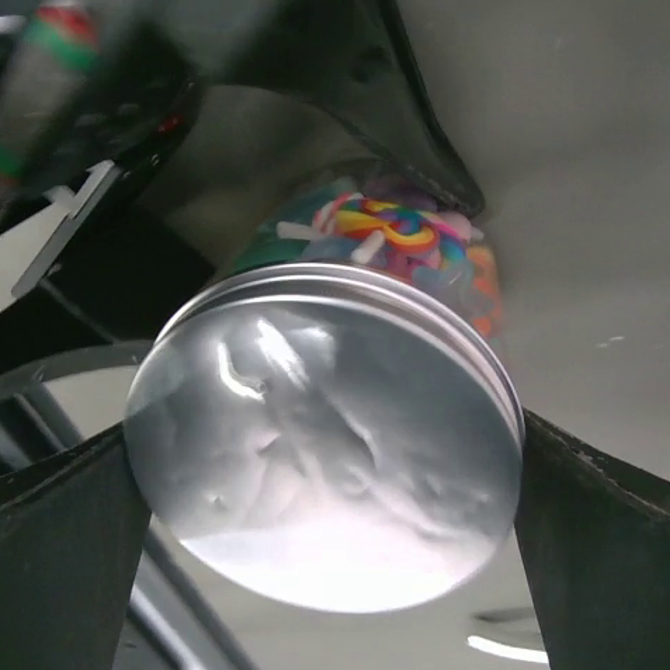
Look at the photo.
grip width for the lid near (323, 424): 7.9 cm
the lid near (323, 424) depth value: 10.5 cm
